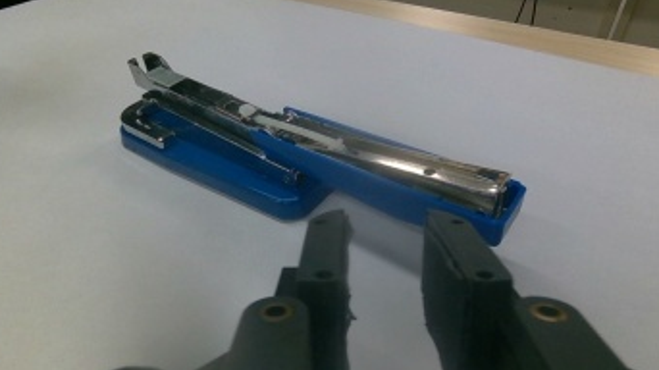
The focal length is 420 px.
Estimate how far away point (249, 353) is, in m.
0.061
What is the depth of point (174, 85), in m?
0.215
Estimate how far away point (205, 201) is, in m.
0.200
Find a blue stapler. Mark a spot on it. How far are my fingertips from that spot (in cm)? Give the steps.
Where the fingertips would meet: pixel (381, 243), depth ≈ 11.2 cm
Blue stapler: pixel (272, 157), depth ≈ 18.5 cm
Ahead = object depth − fingertip depth = 18.5 − 11.2 = 7.3 cm
Right of the fingertips ≈ -4.2 cm
Down from the fingertips ≈ -3.4 cm
Total distance = √(ahead² + right² + down²) = √(7.3² + (-4.2)² + (-3.4)²) = 9.1 cm
